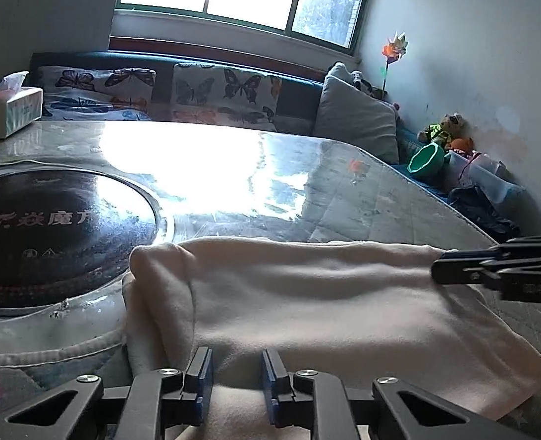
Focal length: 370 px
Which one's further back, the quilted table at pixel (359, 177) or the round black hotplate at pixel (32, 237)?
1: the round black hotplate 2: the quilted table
2
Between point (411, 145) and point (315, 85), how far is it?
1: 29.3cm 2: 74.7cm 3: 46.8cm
2
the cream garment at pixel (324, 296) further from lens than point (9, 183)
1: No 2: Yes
1
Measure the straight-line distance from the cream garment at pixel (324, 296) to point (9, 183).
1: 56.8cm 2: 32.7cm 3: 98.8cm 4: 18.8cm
2
